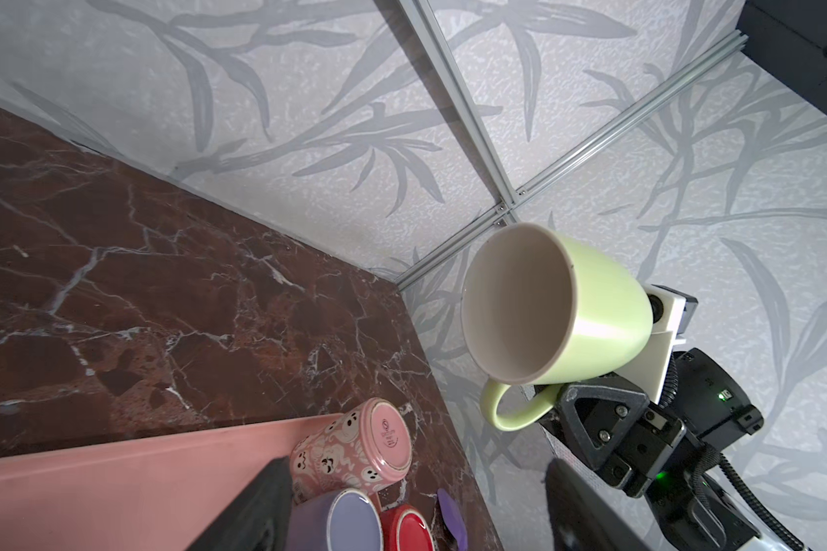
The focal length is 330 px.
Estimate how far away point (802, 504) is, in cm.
55.7
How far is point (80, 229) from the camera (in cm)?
32.5
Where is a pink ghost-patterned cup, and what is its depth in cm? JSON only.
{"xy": [359, 454], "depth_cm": 33.7}
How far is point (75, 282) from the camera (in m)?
0.300
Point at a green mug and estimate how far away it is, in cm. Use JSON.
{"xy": [579, 300], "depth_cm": 15.0}
